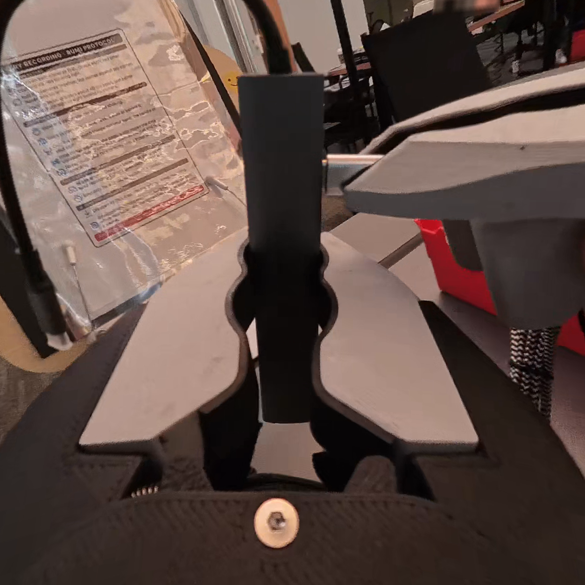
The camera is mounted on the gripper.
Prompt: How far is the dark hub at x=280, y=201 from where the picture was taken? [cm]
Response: 10.3 centimetres.

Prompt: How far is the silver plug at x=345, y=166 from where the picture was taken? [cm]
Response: 9.9 centimetres.

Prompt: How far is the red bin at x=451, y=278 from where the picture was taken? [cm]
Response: 43.1 centimetres.

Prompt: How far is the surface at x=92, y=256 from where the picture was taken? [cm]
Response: 35.2 centimetres.

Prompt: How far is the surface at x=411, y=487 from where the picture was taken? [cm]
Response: 6.6 centimetres.

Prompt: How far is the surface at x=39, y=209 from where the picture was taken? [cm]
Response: 33.3 centimetres.

